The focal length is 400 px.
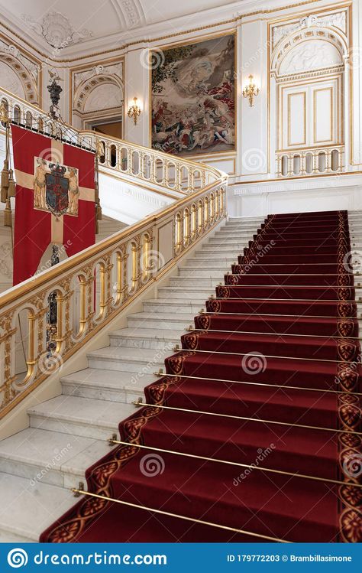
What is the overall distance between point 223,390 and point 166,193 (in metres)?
5.71

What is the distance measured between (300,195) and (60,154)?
213 inches

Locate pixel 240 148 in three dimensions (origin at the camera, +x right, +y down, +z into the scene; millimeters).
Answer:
(1407, -3244, 9352)

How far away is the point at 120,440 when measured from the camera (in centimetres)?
253

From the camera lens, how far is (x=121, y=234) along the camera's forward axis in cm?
403

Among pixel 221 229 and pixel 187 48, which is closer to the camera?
pixel 221 229

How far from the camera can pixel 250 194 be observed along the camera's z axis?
912 cm

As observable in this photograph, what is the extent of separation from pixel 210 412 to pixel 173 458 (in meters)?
0.43

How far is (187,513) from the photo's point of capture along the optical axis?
6.54 feet

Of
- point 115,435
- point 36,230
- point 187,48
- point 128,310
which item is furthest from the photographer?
point 187,48

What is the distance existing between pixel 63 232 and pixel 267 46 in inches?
277

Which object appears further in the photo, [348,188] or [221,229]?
[348,188]

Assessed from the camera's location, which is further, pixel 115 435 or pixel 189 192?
pixel 189 192

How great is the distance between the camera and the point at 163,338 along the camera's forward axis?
11.9 feet

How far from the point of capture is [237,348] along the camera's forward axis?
10.7 ft

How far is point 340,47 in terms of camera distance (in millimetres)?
8648

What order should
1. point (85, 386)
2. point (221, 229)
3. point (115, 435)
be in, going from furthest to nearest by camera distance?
1. point (221, 229)
2. point (85, 386)
3. point (115, 435)

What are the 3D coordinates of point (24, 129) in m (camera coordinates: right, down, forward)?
(-1.94, -1.94, 4.94)

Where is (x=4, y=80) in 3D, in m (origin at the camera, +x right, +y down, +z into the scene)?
(-4.47, -5.22, 10.12)

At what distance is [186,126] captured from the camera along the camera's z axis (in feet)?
32.7

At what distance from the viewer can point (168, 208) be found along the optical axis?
198 inches

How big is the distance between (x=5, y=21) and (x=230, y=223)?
7.82 m

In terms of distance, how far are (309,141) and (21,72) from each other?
7634 mm
